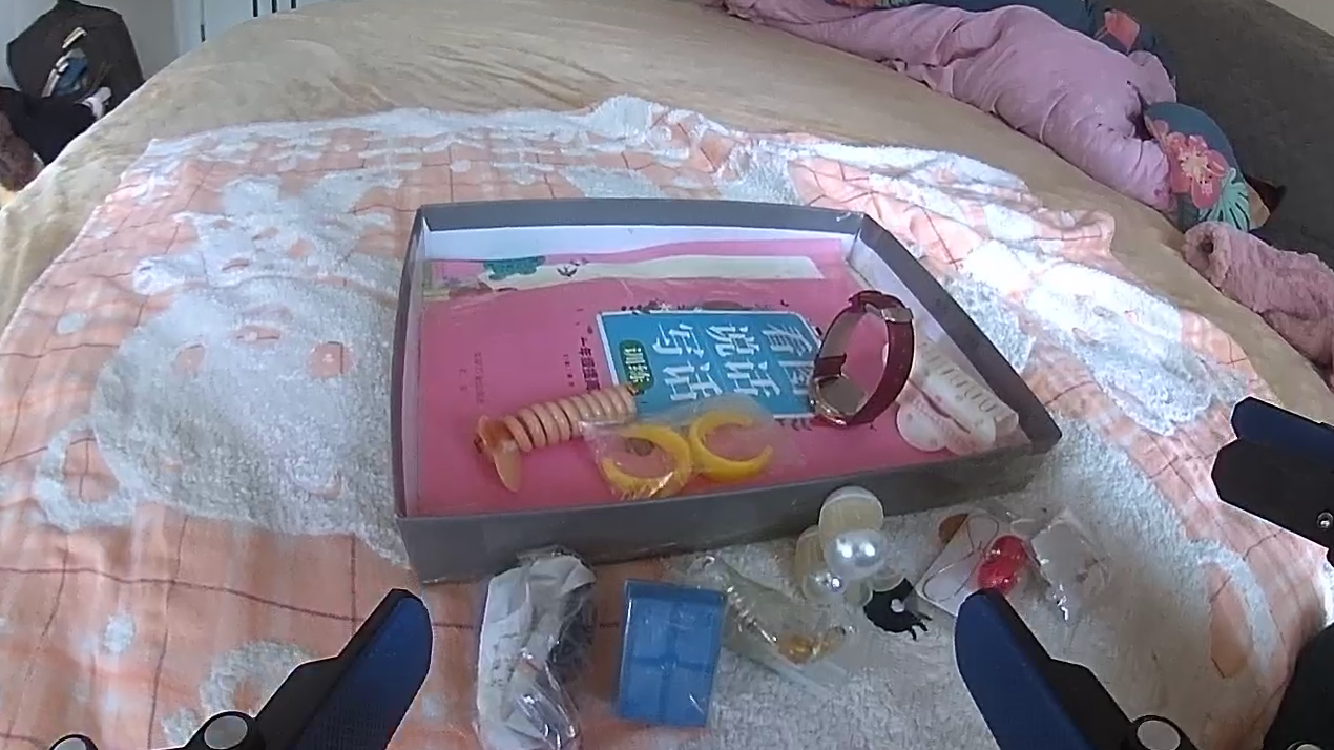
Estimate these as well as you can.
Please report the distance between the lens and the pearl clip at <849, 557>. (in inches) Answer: ~8.7 inches
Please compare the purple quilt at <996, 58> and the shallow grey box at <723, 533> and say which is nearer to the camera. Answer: the shallow grey box
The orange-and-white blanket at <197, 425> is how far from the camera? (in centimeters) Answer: ~24.0 centimeters
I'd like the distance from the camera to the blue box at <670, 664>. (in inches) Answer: ~7.3 inches
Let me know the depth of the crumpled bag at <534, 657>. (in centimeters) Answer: ~17.9 centimeters
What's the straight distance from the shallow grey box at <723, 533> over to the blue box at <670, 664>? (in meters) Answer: ~0.069 meters
